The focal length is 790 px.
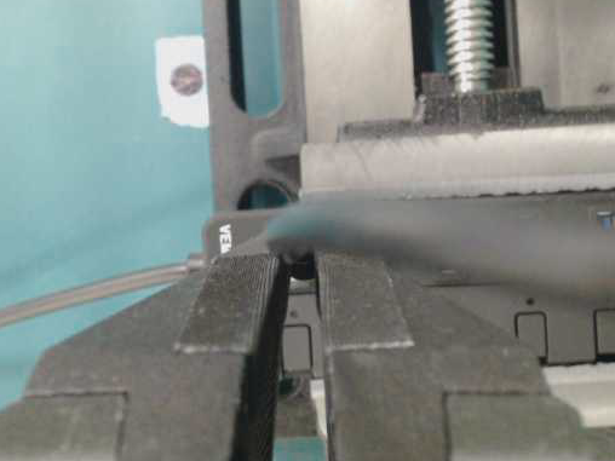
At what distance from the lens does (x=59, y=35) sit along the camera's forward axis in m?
0.266

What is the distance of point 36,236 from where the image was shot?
267mm

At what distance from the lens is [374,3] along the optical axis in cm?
23.2

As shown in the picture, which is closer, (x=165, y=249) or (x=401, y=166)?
(x=401, y=166)

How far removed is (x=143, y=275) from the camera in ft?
0.718

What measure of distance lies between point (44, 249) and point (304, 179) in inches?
4.23

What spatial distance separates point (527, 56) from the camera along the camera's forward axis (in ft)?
0.756

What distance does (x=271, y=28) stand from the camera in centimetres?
26.2

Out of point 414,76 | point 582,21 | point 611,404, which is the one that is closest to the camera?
point 611,404

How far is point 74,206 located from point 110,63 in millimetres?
50

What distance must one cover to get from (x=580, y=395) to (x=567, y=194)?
0.173ft

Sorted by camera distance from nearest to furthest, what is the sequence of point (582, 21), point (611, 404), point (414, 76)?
point (611, 404) < point (582, 21) < point (414, 76)

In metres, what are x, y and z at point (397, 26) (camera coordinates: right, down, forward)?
(0.027, -0.060, 0.232)

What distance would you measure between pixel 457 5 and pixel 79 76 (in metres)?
0.128

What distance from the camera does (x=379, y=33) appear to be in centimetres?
23.2

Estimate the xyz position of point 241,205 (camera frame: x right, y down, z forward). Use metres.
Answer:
(-0.021, -0.008, 0.255)

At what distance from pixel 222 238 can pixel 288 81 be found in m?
0.068

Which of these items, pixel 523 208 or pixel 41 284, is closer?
pixel 523 208

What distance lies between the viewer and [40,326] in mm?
266

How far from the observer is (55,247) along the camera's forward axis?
26.6cm

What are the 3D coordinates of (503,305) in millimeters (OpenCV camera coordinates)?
(51, 20, 205)

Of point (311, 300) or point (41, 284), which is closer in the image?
point (311, 300)
